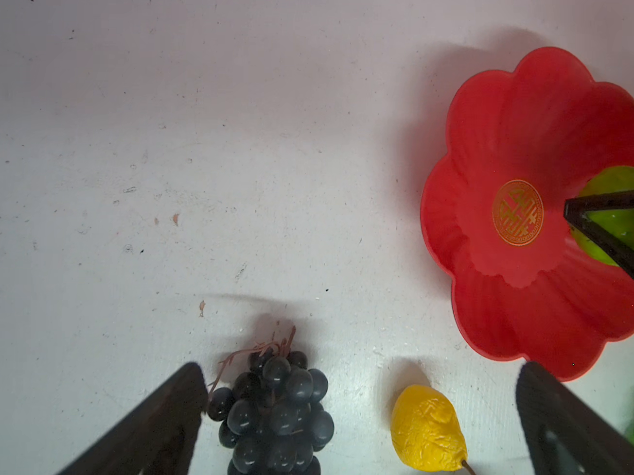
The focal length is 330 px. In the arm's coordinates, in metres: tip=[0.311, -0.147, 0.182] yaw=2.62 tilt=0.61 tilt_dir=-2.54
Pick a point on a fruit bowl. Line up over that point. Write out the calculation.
Fruit bowl: at (540, 127)
Going straight down, the gripper lands at: (293, 283)
Offset right in the picture ≈ 0.234 m
Offset up in the picture ≈ 0.130 m
Picture right, in the arm's axes = (cos(yaw), sin(yaw)) = (cos(2.62), sin(2.62)) = (-0.867, 0.498)
Picture up, in the arm's axes = (-sin(yaw), cos(yaw)) = (-0.498, -0.867)
Move = offset right × picture right + offset up × picture up = 0.234 × (-0.867, 0.498) + 0.130 × (-0.498, -0.867) = (-0.268, 0.004) m
Target = tip + move = (0.311, -0.147) + (-0.268, 0.004) = (0.043, -0.143) m
Length of the move = √((-0.268)² + 0.004²) = 0.268 m
Already lined up (within 0.02 m)? 0.268 ≥ 0.02, so no
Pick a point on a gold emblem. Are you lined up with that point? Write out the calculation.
Gold emblem: at (518, 212)
Going straight down, the gripper lands at: (293, 283)
Offset right in the picture ≈ 0.214 m
Offset up in the picture ≈ 0.053 m
Picture right, in the arm's axes = (cos(yaw), sin(yaw)) = (cos(2.62), sin(2.62)) = (-0.867, 0.498)
Picture up, in the arm's axes = (-sin(yaw), cos(yaw)) = (-0.498, -0.867)
Move = offset right × picture right + offset up × picture up = 0.214 × (-0.867, 0.498) + 0.053 × (-0.498, -0.867) = (-0.212, 0.061) m
Target = tip + move = (0.311, -0.147) + (-0.212, 0.061) = (0.099, -0.086) m
Length of the move = √((-0.212)² + 0.061²) = 0.221 m
Lined up (within 0.02 m)? 0.221 ≥ 0.02, so no
